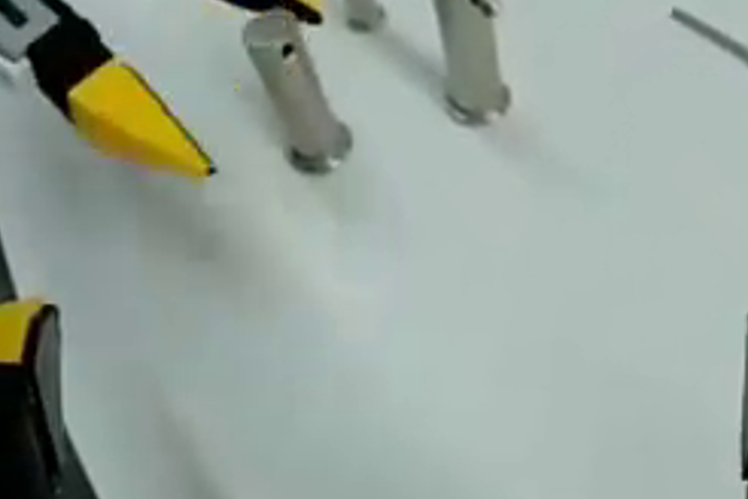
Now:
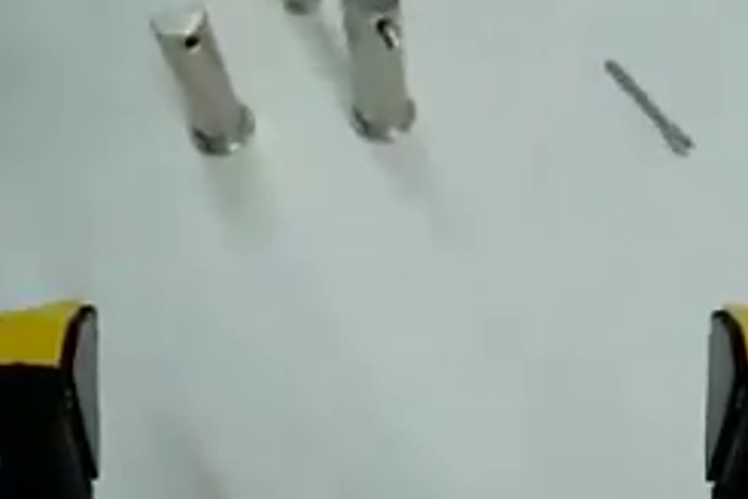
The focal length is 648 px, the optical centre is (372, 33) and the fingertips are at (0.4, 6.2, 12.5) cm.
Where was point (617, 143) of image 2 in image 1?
[701, 83]
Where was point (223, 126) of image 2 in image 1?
[321, 144]
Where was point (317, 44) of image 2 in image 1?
[393, 53]
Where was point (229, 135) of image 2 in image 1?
[328, 152]
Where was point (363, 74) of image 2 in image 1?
[455, 61]
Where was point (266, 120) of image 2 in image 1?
[363, 128]
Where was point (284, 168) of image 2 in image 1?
[393, 171]
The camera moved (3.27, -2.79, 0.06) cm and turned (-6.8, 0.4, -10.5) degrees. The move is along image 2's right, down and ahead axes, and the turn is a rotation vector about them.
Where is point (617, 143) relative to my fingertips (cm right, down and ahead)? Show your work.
Same point in image 1: (701, 83)
Lens distortion: noticeable, but triangulation still works here
Corrected for the turn = (701, 83) rotated by (6.8, -0.4, 10.5) degrees = (685, 64)
Parallax in y = 64 − 143 = -79 px
Pixels from centre = 64 − 33 = 31 px
Depth = (focal length × move down − pixels from centre × move ahead) ÷ parallax = (648 × (-2.79) − 31 × 0.06) ÷ (-79) = (-1807.92 − 1.86) ÷ (-79) = -1809.78 ÷ (-79) = 22.9 cm
Right of the camera ≈ 9.2 cm
Down from the camera ≈ 4.1 cm
From the fingertips = (right, down, depth) − fingertips = (9.2, 4.1, 22.9) − (0.4, 6.2, 12.5) = (8.8, -2.1, 10.4) cm
Between the fingers? no
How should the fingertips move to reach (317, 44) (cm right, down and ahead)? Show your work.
Same point in image 1: (393, 53)
Lens distortion: small
Corrected for the turn = (393, 53) rotated by (6.8, -0.4, 10.5) degrees = (392, -21)
Parallax in x = 392 − 317 = 75 px
Pixels from centre = 392 − 372 = 20 px
Depth = (focal length × move right − pixels from centre × move ahead) ÷ parallax = (648 × 3.27 − 20 × 0.06) ÷ 75 = (2118.96 − 1.2) ÷ 75 = 2117.76 ÷ 75 = 28.2 cm
Right of the camera = (x − centre x) × depth ÷ focal length = (317 − 372) × 28.2 ÷ 648 = -2.4 cm
Down from the camera = (y − centre y) × depth ÷ focal length = (44 − 33) × 28.2 ÷ 648 = 0.5 cm
From the fingertips = (right, down, depth) − fingertips = (-2.4, 0.5, 28.2) − (0.4, 6.2, 12.5) = (-2.8, -5.7, 15.7) cm
Between the fingers? no
